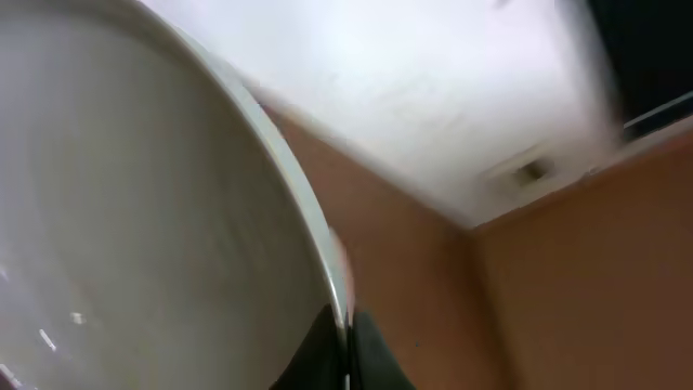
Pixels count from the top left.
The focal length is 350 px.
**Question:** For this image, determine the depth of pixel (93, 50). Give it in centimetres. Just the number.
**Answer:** 11.1

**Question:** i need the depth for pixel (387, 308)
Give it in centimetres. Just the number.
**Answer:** 51.9

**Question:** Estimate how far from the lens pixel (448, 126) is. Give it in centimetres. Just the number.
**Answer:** 64.1

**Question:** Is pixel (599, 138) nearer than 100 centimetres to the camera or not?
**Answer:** Yes.

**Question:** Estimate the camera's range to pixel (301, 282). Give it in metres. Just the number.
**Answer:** 0.107

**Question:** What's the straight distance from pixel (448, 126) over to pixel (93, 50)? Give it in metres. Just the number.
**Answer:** 0.602

